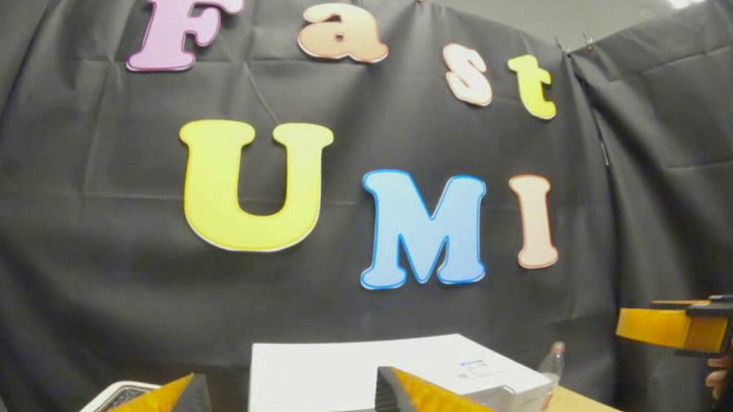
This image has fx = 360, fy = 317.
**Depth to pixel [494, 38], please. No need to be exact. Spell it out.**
One hundred seventeen centimetres

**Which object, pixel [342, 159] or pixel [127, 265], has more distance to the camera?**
Pixel [342, 159]

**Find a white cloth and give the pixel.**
No white cloth in this image

